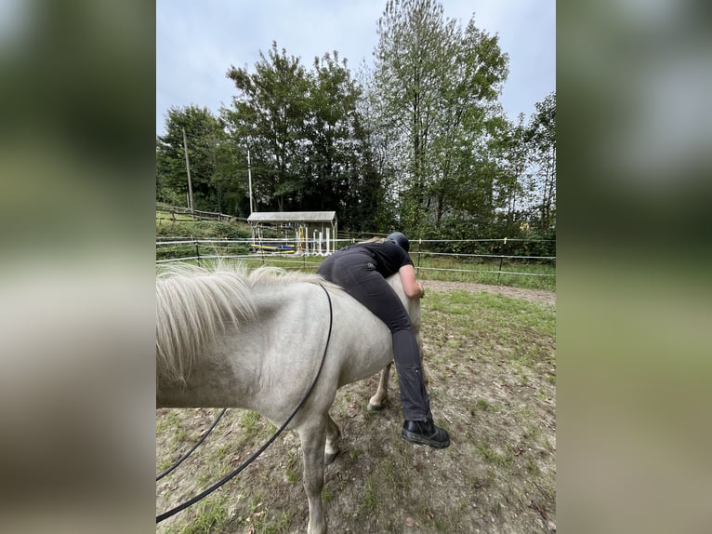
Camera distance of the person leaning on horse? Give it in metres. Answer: 1.6 m.
